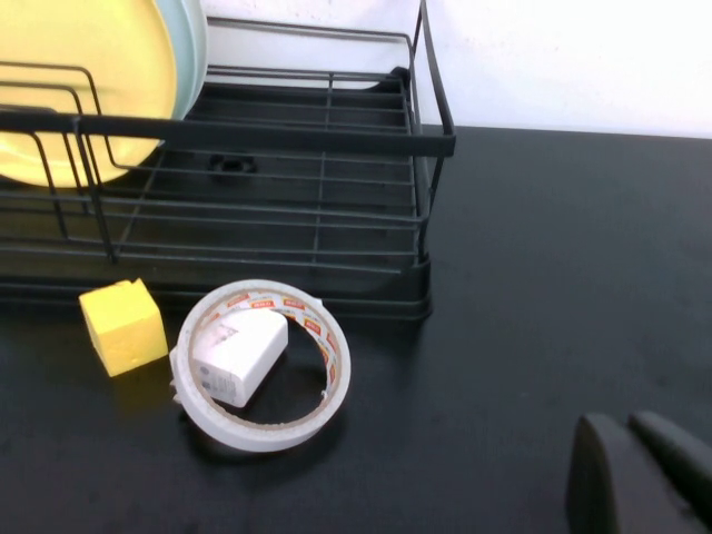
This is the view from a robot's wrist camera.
range to the rack seen at <323, 137>: 0.353 metres
range to the spot at pixel <503, 388>: 0.404 metres
range to the spot at pixel <28, 256>: 0.445 metres
